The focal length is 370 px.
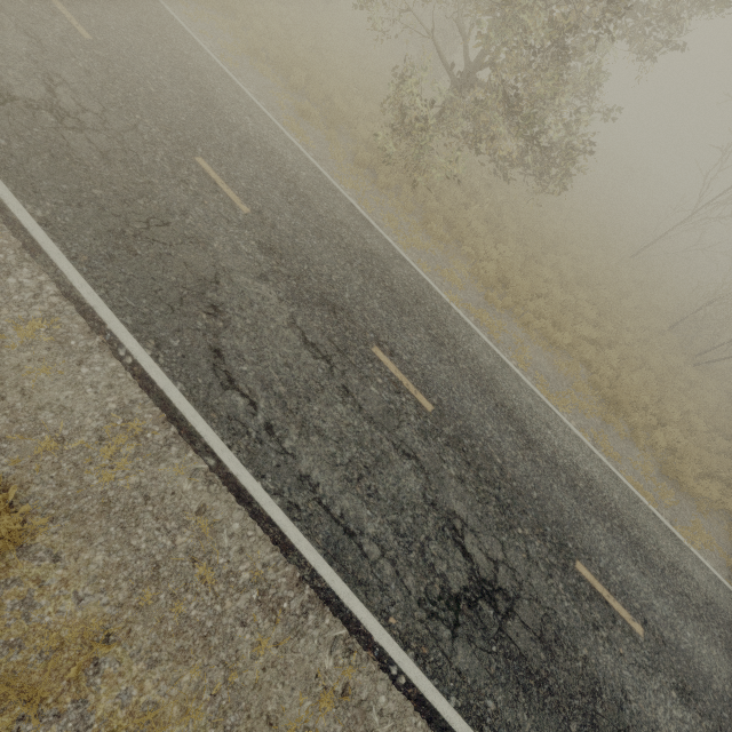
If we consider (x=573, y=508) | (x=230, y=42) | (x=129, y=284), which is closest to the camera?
(x=129, y=284)

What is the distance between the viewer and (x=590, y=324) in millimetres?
14398

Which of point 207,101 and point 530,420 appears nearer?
point 530,420

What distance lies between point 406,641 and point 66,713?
3.85 m

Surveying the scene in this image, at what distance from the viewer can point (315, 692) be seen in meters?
4.51

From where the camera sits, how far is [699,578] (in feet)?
29.3

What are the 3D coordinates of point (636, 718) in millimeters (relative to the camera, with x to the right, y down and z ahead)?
(4489, 5856, 6074)

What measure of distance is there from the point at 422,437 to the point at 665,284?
24.3 meters

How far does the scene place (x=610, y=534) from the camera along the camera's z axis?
26.7ft

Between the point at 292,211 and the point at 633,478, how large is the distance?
11.6 metres

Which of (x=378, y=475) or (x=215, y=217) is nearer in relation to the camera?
(x=378, y=475)

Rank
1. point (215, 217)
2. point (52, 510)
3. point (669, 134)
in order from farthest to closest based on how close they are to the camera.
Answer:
1. point (669, 134)
2. point (215, 217)
3. point (52, 510)

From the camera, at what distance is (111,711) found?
12.1 feet

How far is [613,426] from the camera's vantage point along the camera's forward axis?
11.1 meters

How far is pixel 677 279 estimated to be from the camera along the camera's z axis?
25.0 meters

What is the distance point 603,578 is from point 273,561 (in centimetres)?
665

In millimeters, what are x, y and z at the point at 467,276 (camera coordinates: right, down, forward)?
(3247, -2881, 11742)

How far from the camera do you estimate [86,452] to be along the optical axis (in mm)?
4691

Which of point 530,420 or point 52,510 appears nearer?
point 52,510

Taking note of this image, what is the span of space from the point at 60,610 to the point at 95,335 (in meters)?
3.50

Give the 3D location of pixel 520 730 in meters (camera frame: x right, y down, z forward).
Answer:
(2.20, 5.18, 5.21)

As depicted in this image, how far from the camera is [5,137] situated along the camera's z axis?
248 inches
